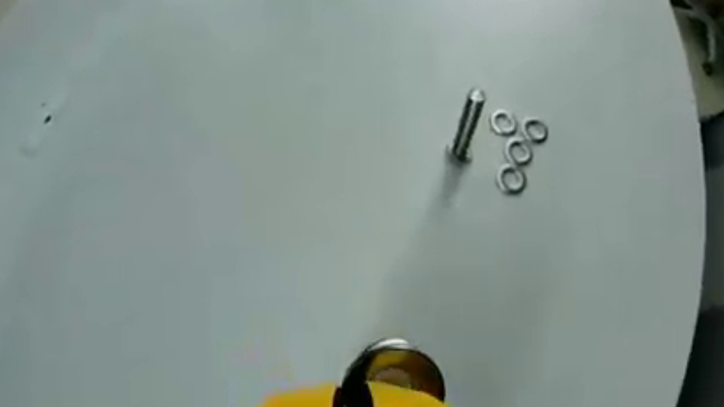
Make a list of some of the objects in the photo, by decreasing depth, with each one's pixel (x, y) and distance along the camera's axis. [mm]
- metal washer: [502, 122], 229 mm
- metal washer: [536, 129], 225 mm
- silver metal bolt: [458, 150], 212 mm

